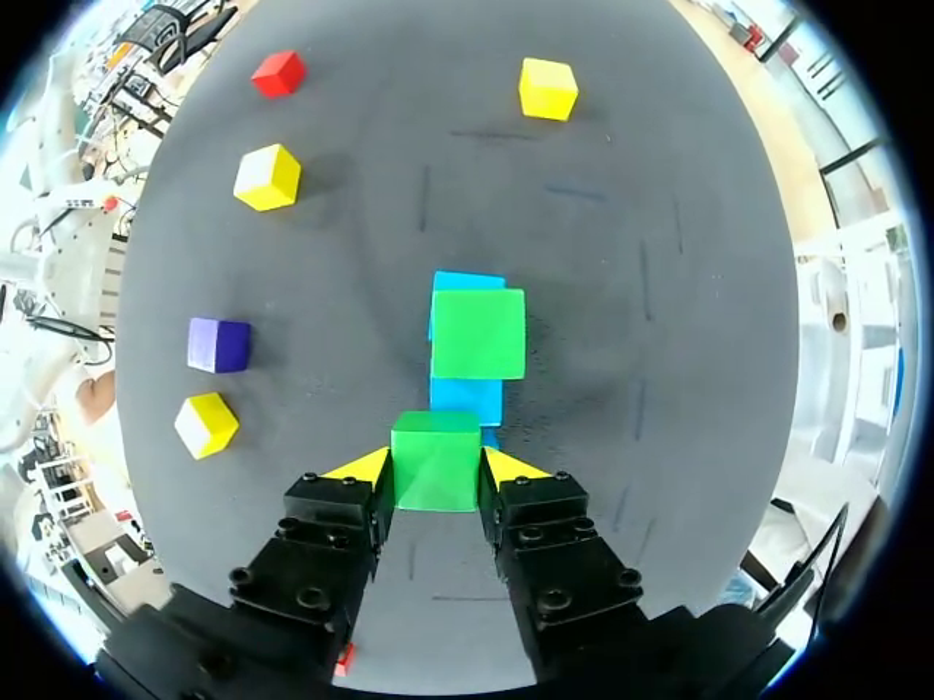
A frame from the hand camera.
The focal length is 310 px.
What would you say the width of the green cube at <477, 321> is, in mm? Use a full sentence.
Measured across, the green cube at <477, 321> comes to 29 millimetres.
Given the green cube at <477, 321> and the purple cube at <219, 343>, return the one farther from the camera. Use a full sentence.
Seen from the camera, of the green cube at <477, 321> and the purple cube at <219, 343> the further one is the purple cube.
